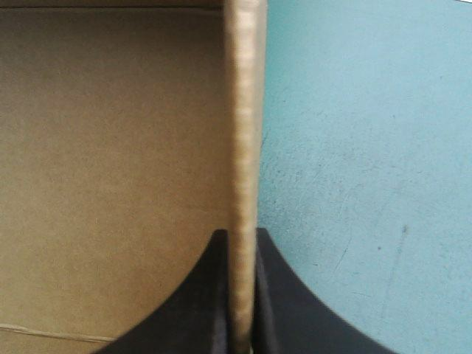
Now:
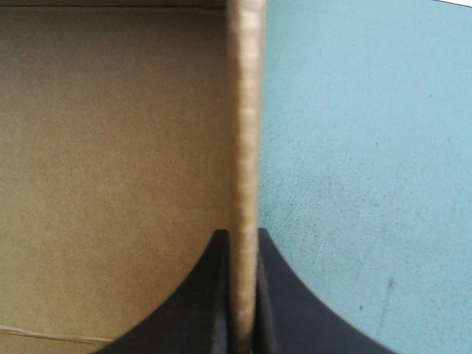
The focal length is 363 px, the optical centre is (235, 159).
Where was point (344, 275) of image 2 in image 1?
[364, 222]
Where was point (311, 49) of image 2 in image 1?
[337, 39]
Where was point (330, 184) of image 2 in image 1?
[353, 149]
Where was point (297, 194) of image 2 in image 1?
[324, 157]
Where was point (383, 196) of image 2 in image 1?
[399, 159]
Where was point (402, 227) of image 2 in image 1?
[415, 184]
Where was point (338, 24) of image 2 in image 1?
[361, 19]
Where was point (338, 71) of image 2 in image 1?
[360, 57]
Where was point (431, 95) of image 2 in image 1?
[442, 77]
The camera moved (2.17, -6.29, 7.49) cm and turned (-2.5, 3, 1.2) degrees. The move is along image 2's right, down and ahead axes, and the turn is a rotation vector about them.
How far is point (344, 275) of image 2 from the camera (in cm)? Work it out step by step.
In image 1: (364, 222)
Lens distortion: small
Without the rotation = (364, 222) rotated by (2.5, -3, -1.2) degrees = (343, 202)
Disparity in y = 202 - 275 = -73 px
Pixels from centre = 202 - 159 = 43 px
Depth = (focal length * move down - pixels from centre * move ahead) / disparity = (363 * (-6.29) - 43 * 7.49) / (-73) = (-2283.27 - 322.07) / (-73) = -2605.34 / (-73) = 35.7 cm
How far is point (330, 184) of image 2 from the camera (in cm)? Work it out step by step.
In image 1: (353, 149)
Lens distortion: small
Without the rotation = (353, 149) rotated by (2.5, -3, -1.2) degrees = (332, 131)
Disparity in y = 131 - 184 = -53 px
Pixels from centre = 131 - 159 = -28 px
Depth = (focal length * move down - pixels from centre * move ahead) / disparity = (363 * (-6.29) - (-28) * 7.49) / (-53) = (-2283.27 - (-209.72)) / (-53) = -2073.55 / (-53) = 39.1 cm
